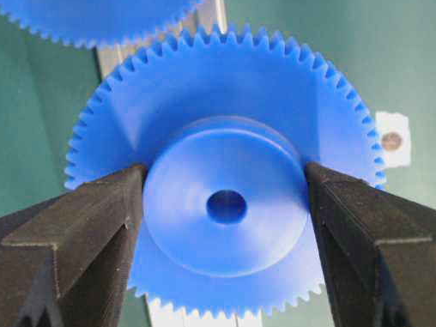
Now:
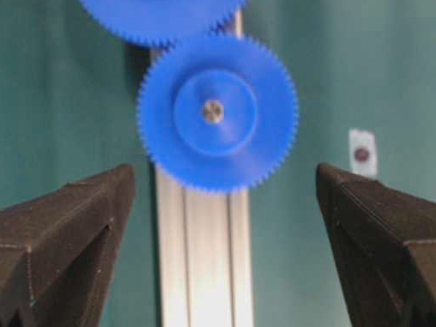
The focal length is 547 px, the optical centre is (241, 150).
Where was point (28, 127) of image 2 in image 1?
out of view
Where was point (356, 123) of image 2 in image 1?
[383, 104]
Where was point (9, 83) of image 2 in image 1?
out of view
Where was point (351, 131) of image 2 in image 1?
[378, 114]
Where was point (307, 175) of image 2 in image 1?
hidden
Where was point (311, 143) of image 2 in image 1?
hidden
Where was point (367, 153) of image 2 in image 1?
[399, 139]
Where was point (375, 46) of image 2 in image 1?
out of view
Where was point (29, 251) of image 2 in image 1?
on the gripper
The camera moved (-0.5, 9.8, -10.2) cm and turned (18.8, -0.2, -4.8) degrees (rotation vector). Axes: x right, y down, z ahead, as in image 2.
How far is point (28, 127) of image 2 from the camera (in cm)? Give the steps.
Same point in image 1: out of view, so can't triangulate
Depth by eye ≈ 40.2 cm
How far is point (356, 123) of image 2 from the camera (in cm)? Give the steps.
Same point in image 1: (383, 104)
Lens distortion: small
Corrected for the turn = (383, 104) rotated by (-18.8, 0.2, 4.8) degrees = (385, 299)
Parallax in y = 299 - 123 = 176 px
Pixels from centre = 299 - 150 = 149 px
Depth = (focal length * move down - pixels from centre * move ahead) / parallax = (547 * 9.8 - 149 * (-10.2)) / 176 = (5360.6 - (-1519.8)) / 176 = 6880.4 / 176 = 39.1 cm
